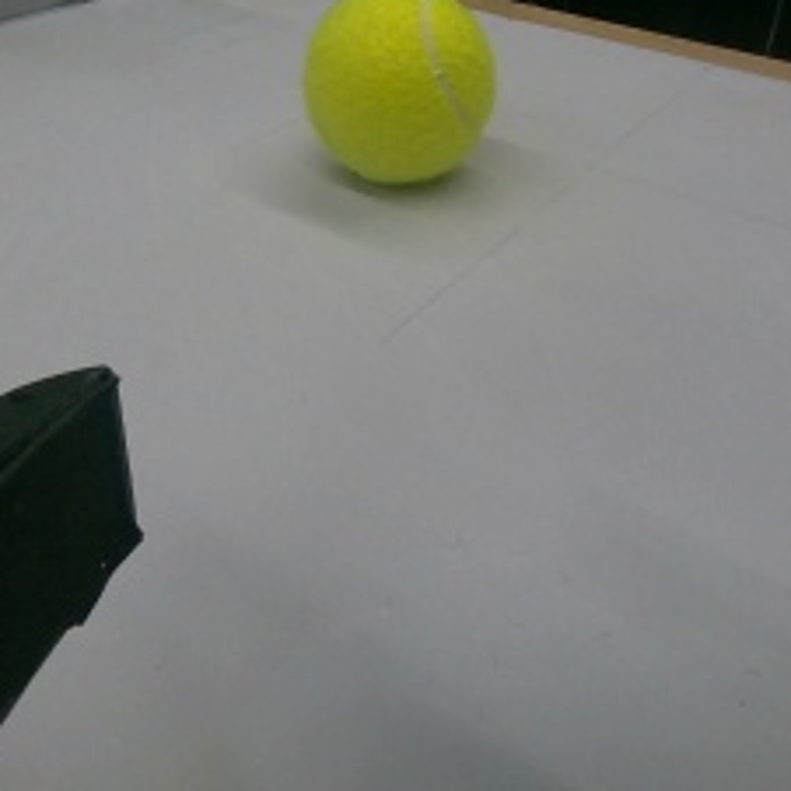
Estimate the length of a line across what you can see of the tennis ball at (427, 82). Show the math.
Physical size ~ 6.1 cm
Edge pixels: (306, 82), (495, 82)
Size in the image = 495 - 306 = 189 px
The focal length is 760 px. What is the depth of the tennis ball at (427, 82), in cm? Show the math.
Distance from the camera = focal length * physical size / size in the image = 760 * 6.1 / 189 = 24.5 cm
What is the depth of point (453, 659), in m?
0.139
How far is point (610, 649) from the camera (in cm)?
14.2
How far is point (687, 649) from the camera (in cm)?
14.3
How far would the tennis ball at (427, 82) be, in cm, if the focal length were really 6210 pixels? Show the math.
Distance from the camera = focal length * physical size / size in the image = 6210 * 6.1 / 189 = 200.4 cm
